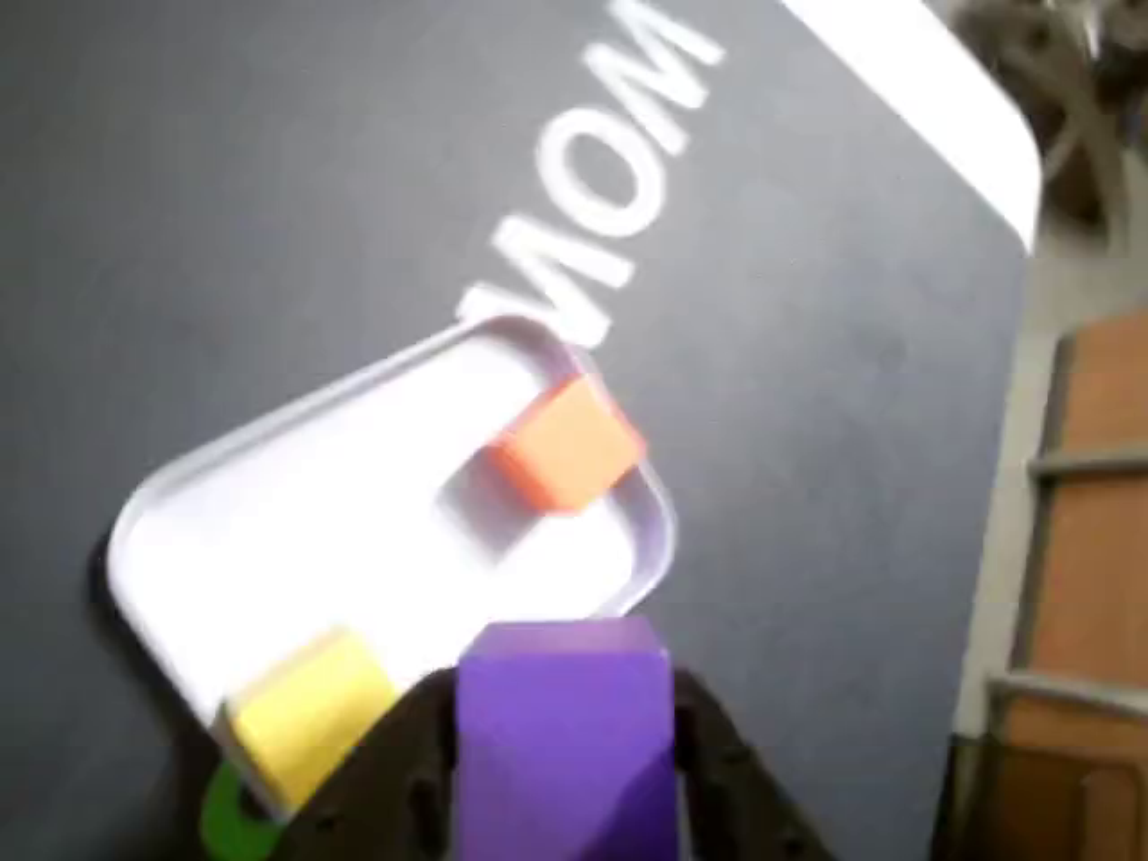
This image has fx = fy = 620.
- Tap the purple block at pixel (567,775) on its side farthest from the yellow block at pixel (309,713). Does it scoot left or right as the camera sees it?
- left
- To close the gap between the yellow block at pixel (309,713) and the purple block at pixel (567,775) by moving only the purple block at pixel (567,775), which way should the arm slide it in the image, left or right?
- left
